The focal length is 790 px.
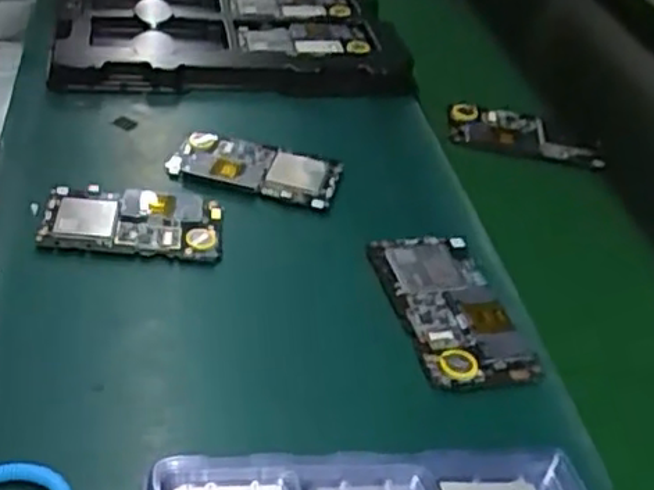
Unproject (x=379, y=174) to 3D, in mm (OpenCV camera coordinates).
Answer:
(36, -55, 641)

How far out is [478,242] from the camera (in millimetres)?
585

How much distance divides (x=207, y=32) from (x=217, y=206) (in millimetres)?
288

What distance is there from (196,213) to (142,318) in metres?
0.10

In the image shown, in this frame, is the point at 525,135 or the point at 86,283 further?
the point at 525,135

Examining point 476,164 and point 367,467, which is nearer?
point 367,467

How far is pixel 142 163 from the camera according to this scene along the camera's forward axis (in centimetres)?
60.4

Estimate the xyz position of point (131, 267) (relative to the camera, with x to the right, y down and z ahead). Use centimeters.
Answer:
(-13.1, 1.5, 51.8)

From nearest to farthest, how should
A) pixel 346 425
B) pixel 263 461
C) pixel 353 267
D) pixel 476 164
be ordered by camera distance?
1. pixel 263 461
2. pixel 346 425
3. pixel 353 267
4. pixel 476 164

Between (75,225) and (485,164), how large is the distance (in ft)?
1.22

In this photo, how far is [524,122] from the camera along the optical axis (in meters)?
0.75

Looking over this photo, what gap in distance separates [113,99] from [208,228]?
0.20 metres

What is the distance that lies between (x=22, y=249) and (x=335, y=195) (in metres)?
0.24

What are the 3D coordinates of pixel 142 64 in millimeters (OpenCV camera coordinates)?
(-164, -162, 688)

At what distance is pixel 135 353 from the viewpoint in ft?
1.52

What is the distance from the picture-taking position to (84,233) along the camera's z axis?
524 mm

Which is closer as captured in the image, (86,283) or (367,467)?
(367,467)

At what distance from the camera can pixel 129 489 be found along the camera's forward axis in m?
0.41

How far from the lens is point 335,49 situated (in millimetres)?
776

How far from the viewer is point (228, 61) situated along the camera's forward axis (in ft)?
2.39

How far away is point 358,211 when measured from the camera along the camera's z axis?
0.61 m

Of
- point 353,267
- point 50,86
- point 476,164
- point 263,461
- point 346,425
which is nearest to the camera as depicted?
point 263,461

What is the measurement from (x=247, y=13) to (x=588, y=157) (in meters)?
0.35
